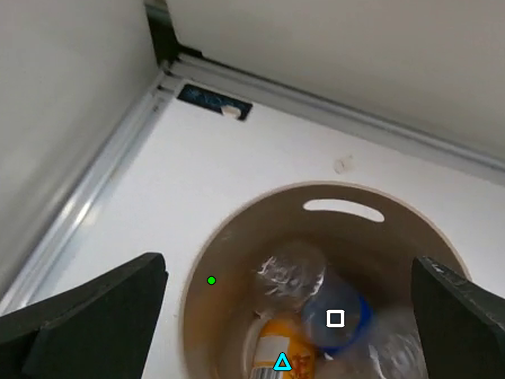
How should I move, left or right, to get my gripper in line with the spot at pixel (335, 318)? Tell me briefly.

From what I can see, right.

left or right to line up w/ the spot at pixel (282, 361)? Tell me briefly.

I'm going with left.

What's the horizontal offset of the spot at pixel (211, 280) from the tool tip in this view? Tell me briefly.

About 5.9 centimeters left, I think.

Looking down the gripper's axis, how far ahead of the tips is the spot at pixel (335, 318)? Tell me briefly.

It's 9.2 centimeters.

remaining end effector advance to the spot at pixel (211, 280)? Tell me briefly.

Estimated 8.0 centimeters.

